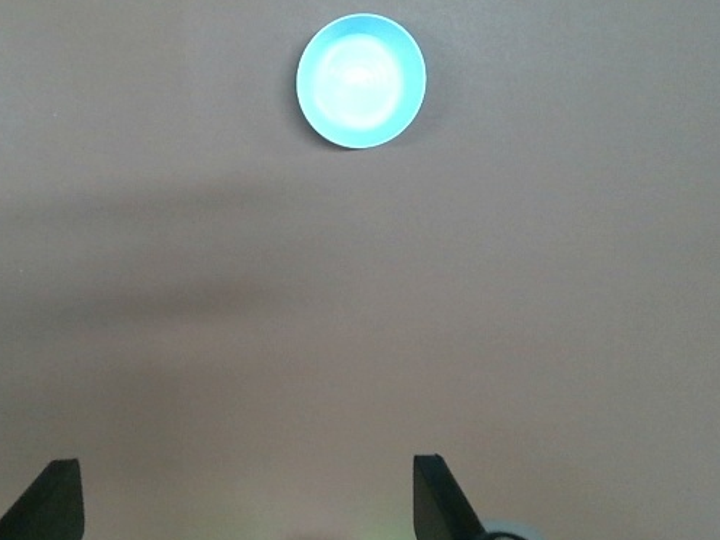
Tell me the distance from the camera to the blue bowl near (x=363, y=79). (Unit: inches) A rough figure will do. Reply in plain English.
About 22 inches.
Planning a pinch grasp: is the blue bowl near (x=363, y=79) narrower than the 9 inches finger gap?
yes
